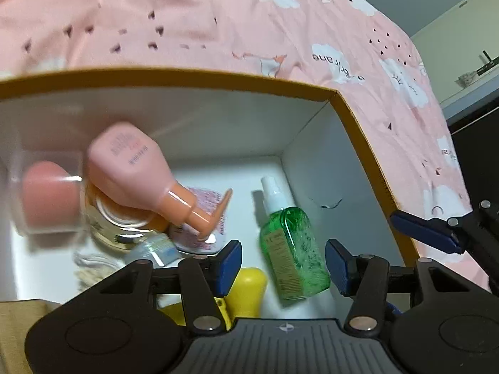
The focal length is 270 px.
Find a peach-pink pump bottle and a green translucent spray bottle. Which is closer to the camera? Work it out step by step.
Peach-pink pump bottle: pixel (131, 165), depth ~ 14.6 cm
Green translucent spray bottle: pixel (292, 247), depth ~ 21.7 cm
Comparison: 14.6 < 21.7
Closer to the camera: peach-pink pump bottle
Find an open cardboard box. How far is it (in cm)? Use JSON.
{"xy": [359, 144], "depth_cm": 21.9}
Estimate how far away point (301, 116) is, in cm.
24.4
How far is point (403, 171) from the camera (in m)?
0.34
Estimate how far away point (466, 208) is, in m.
0.47
